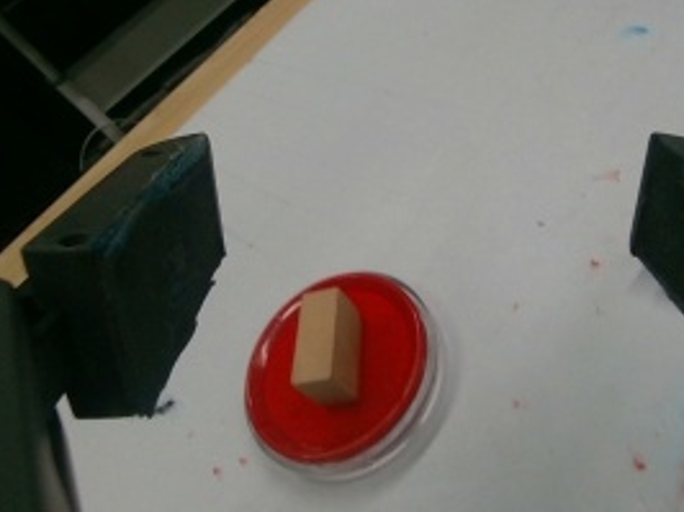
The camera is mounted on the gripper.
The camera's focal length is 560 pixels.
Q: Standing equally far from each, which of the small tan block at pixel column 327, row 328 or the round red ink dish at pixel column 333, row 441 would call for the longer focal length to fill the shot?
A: The small tan block.
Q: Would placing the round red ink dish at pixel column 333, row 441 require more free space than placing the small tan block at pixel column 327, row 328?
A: Yes.
